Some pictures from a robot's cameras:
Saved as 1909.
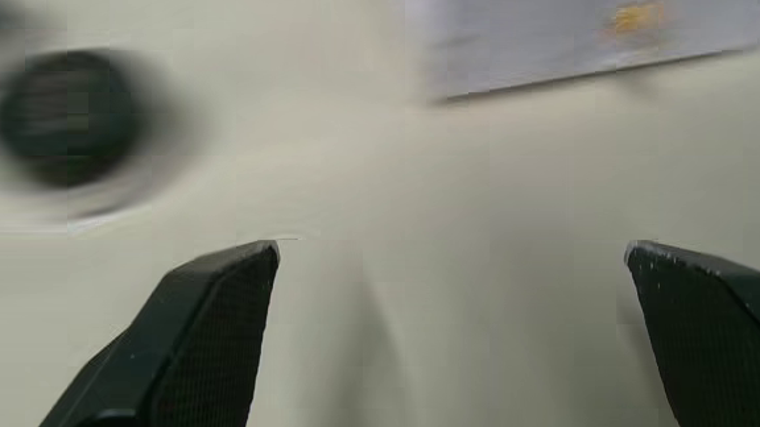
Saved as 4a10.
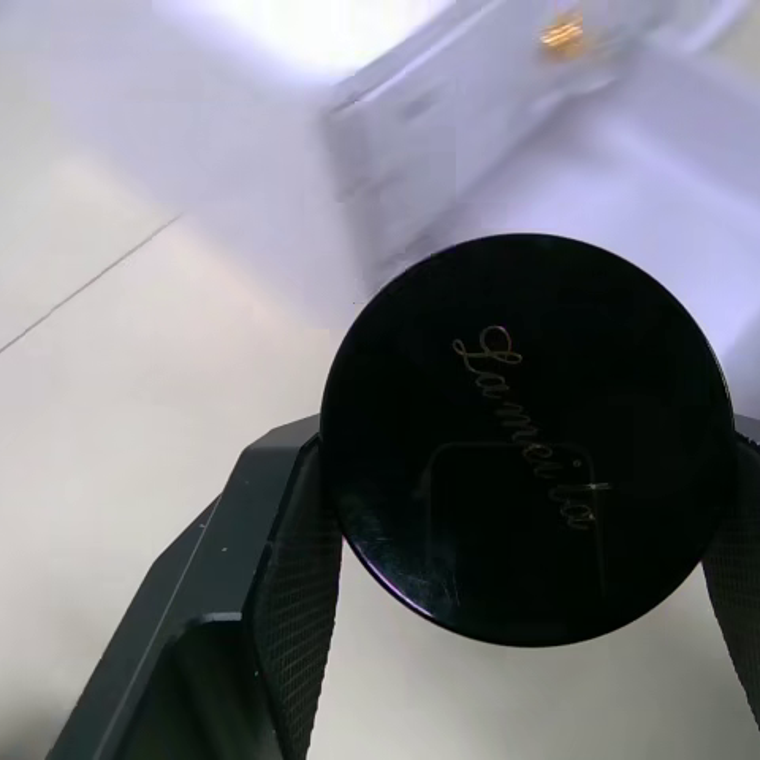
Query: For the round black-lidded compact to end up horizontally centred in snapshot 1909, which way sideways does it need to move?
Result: Right
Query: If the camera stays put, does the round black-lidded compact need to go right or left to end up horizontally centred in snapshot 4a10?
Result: Left
